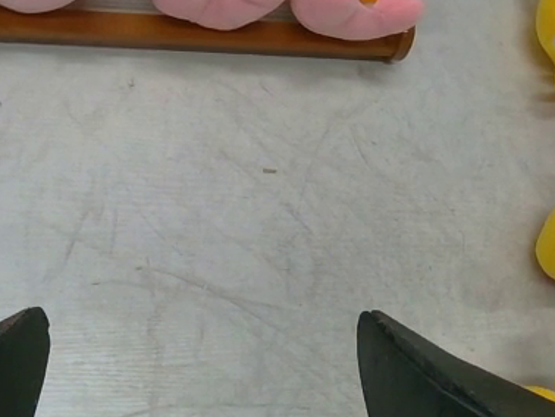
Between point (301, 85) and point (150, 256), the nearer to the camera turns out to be point (150, 256).
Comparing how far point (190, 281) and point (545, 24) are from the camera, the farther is point (545, 24).
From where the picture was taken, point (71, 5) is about forty-two centimetres away.
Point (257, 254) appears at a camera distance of forty-one centimetres.
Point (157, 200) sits forty centimetres from the camera.
